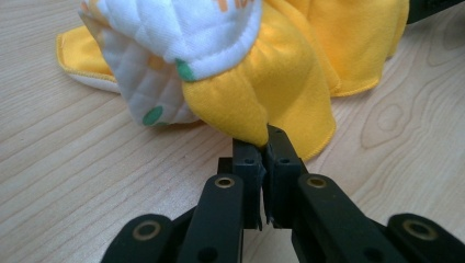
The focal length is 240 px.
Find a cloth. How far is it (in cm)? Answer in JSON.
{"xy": [241, 64], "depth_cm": 7.4}
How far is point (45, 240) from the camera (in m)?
0.103
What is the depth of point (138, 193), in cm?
11.5
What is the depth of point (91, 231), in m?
0.106
